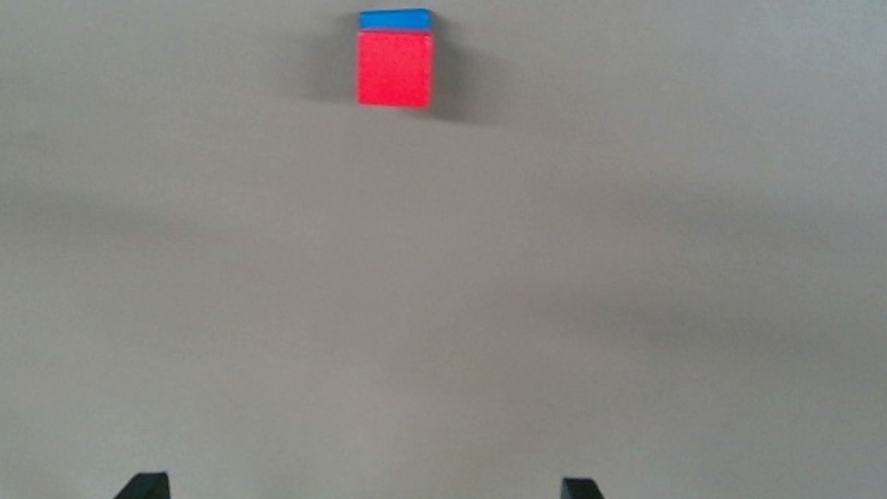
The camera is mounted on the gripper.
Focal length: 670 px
Input: From the gripper's perspective, how far above or below its aim is the red block at <395, 57>? Roughly is fine.
Output: Nudge it 16 cm up.
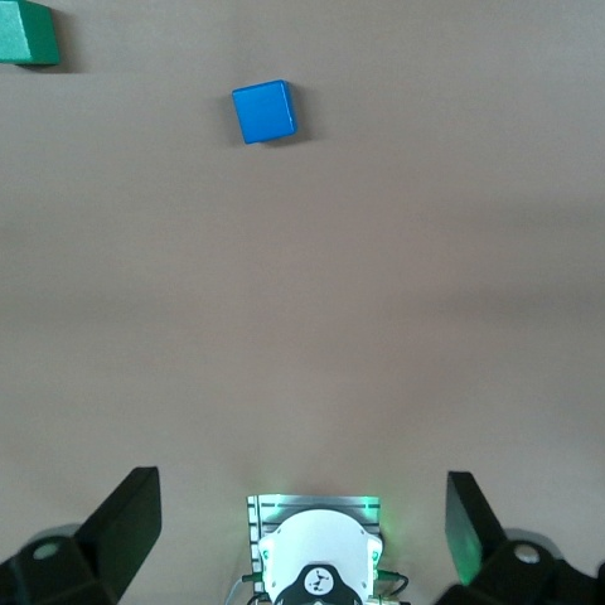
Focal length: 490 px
Input: From the gripper's perspective, how far above or below its aim is the blue block at <264, 106>? Roughly is fine.
Output: Nudge it 21 cm up.
